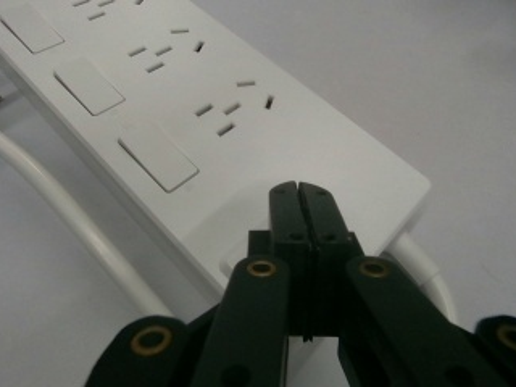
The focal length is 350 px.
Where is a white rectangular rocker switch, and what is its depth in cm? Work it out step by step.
Pixel: (155, 157)
Opposite edges: (143, 166), (169, 140)
Size in the image = sqrt((169 - 143)^2 + (166 - 140)^2) = 37 px
True size: about 1.4 cm
Distance from the camera = focal length * true size / size in the image = 350 * 1.4 / 37 = 13.2 cm
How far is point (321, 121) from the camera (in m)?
0.140
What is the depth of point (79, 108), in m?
0.129
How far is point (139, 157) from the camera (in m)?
0.121
